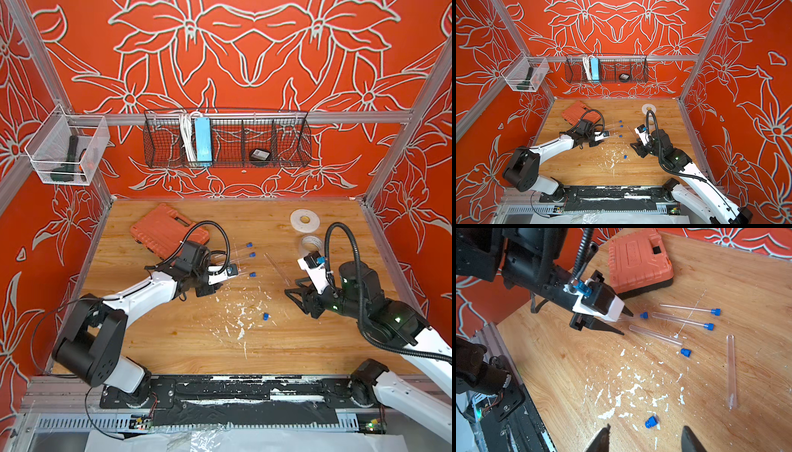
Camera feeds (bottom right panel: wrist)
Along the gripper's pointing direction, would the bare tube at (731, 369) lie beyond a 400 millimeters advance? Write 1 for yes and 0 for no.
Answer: 0
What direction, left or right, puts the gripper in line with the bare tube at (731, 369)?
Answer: Right!
